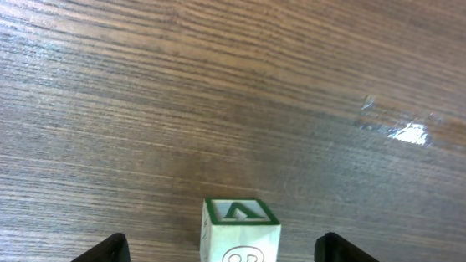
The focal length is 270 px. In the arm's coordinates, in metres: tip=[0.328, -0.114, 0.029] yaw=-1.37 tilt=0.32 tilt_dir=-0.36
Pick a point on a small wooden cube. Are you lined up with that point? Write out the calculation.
Small wooden cube: pixel (240, 225)
Spot straight below the gripper: (219, 229)
Offset right in the image: about 0.008 m
Offset up in the image: about 0.001 m
Image right, in the arm's axes = (cos(yaw), sin(yaw)) = (cos(-1.37), sin(-1.37)) = (0.199, -0.980)
Image up, in the arm's axes = (-sin(yaw), cos(yaw)) = (0.980, 0.199)
Move = offset right * image right + offset up * image up = 0.008 * (0.199, -0.980) + 0.001 * (0.980, 0.199) = (0.003, -0.008) m
Target = tip + move = (0.328, -0.114) + (0.003, -0.008) = (0.331, -0.122) m
Length of the move = sqrt(0.003^2 + (-0.008)^2) = 0.009 m
Lined up (within 0.02 m)? 0.009 < 0.02, so yes
